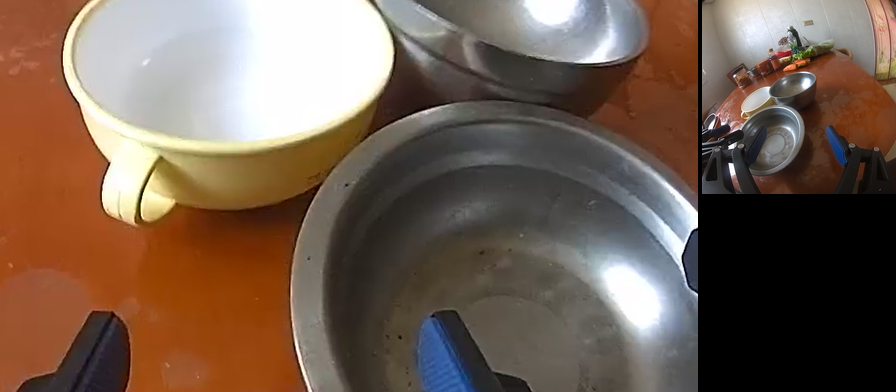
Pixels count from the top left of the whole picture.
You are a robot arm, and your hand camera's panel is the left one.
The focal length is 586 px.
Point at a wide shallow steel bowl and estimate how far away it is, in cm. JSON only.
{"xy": [533, 297], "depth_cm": 18.3}
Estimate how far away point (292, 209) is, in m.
0.21
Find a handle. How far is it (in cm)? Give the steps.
Location: (123, 184)
Endpoints: (122, 222), (156, 154)
Span in pixels = √((156 − 122)² + (222 − 154)²) = 76 px
Real span ≈ 2.2 cm
Distance = focal length × real span / span in pixels = 586 × 2.2 / 76 = 17.0 cm
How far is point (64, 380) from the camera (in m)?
0.09
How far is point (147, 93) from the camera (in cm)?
22.1
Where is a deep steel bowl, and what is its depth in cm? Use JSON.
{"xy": [505, 21], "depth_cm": 24.2}
